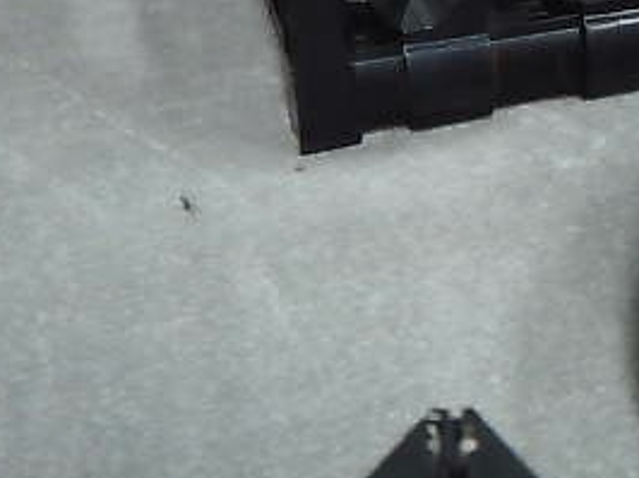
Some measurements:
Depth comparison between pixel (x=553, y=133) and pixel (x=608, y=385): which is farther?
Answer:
pixel (x=553, y=133)
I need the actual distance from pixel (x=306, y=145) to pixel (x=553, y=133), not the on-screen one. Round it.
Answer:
0.06 m
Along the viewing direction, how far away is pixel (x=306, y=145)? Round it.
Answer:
0.28 m
